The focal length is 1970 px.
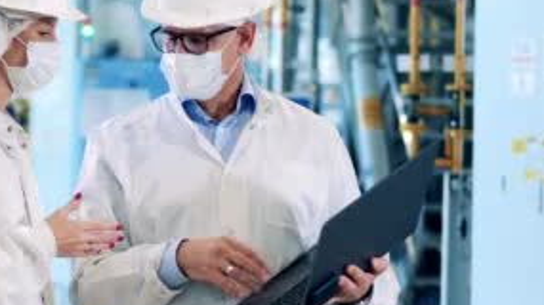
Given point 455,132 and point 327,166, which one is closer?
point 327,166

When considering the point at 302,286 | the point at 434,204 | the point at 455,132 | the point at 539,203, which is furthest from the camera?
the point at 434,204

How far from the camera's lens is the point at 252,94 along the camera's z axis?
13.8ft

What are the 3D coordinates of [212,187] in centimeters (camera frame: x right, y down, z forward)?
(-12, 7, 410)

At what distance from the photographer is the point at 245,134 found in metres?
4.15

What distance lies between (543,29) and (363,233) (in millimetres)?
2709

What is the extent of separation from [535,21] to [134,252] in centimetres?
278

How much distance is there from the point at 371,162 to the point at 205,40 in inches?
260

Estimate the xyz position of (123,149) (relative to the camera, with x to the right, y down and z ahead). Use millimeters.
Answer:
(-314, -6, 4152)

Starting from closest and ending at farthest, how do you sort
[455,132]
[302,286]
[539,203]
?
[302,286], [539,203], [455,132]

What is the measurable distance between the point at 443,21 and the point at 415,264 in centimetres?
178

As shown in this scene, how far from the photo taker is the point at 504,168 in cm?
671

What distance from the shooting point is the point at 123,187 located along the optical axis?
415cm

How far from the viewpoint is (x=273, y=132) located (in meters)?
4.17

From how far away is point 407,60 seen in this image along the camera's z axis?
10010mm

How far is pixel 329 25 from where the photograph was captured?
12.2m

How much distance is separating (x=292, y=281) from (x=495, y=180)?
2980mm

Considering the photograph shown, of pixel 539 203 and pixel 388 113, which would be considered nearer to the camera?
pixel 539 203

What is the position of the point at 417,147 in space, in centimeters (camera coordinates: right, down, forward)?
(69, -2, 943)

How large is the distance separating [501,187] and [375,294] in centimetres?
267

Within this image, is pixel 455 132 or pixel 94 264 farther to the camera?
pixel 455 132

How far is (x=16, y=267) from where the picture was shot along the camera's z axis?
3793 millimetres

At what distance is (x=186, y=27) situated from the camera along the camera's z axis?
4.10 metres
